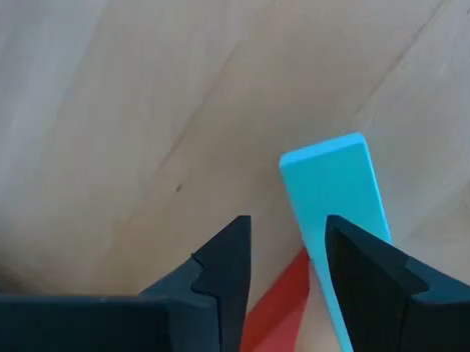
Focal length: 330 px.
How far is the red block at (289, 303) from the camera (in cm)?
16.5
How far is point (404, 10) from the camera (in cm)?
11.3
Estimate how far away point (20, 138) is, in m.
0.144
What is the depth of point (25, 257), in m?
0.168
